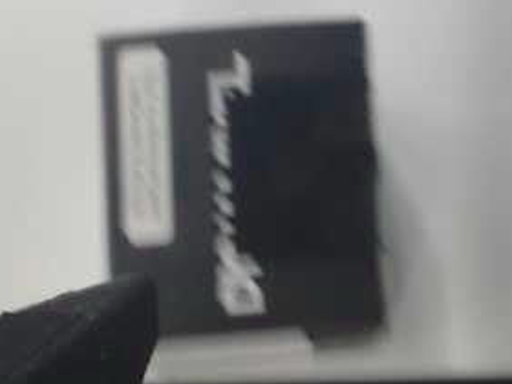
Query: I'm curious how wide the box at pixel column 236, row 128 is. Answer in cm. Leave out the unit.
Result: 4.6
